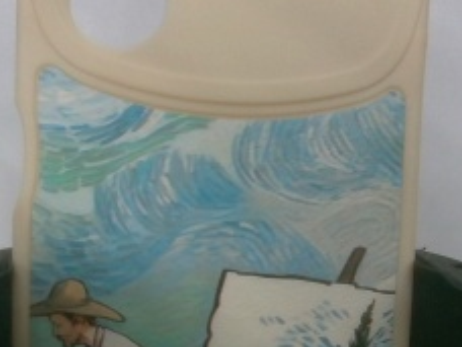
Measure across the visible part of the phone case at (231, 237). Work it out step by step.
Actual size ≈ 7.1 cm
Opposite edges: (15, 235), (412, 239)
Apparent size = √((412 - 15)² + (239 - 235)²) = 397 px
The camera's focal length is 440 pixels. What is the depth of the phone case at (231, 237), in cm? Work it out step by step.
Distance from the camera = focal length · actual size / apparent size = 440 · 7.1 / 397 = 7.9 cm
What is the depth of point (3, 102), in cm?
16.4
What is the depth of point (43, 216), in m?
0.07
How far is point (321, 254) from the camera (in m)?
0.08
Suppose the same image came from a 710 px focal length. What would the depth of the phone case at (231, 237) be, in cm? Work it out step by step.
Distance from the camera = focal length · actual size / apparent size = 710 · 7.1 / 397 = 12.7 cm
